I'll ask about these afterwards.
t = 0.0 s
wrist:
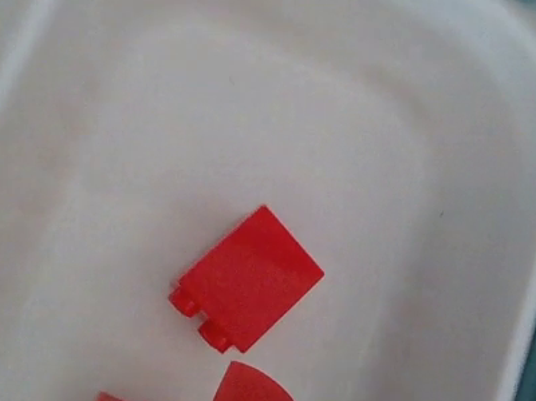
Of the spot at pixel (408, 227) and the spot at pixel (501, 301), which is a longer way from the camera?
The spot at pixel (408, 227).

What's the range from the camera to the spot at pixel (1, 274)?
About 17.1 centimeters.

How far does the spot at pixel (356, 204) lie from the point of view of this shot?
About 21.6 centimeters.

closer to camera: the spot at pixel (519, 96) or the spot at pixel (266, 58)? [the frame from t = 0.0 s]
The spot at pixel (519, 96).

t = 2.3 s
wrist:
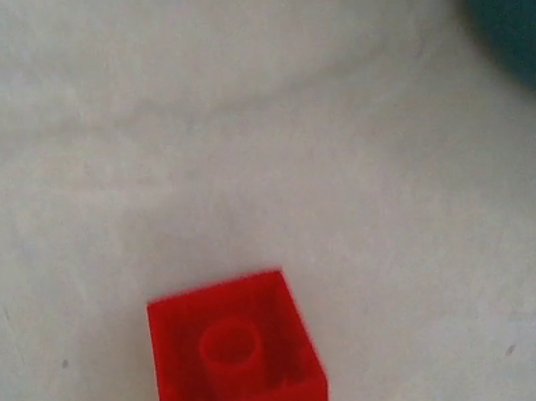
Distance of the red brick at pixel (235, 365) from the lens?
About 10.5 centimeters.

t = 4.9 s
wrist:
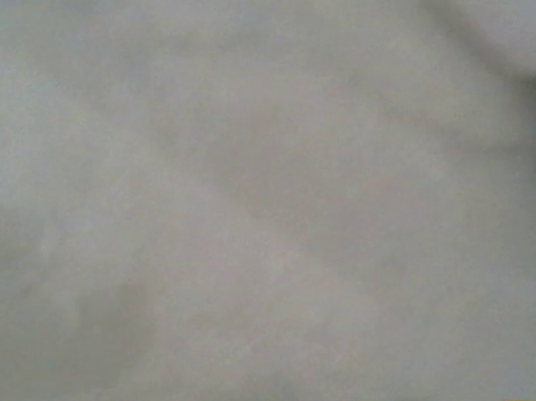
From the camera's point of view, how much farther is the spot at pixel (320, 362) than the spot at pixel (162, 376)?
About 3.1 centimeters.

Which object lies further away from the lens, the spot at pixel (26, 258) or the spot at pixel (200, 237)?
The spot at pixel (200, 237).

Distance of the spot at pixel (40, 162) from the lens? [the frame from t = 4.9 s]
About 17.4 centimeters.

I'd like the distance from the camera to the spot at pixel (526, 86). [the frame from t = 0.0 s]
About 18.0 centimeters.

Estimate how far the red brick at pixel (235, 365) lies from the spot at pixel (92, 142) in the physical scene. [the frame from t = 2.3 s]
About 6.1 centimeters.

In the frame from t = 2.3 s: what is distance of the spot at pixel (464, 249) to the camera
About 13.3 centimeters.

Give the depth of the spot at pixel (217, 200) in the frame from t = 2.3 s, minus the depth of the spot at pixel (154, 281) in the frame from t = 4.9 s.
-6.4 centimeters.

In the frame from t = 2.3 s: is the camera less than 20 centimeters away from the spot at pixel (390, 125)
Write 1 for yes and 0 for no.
1

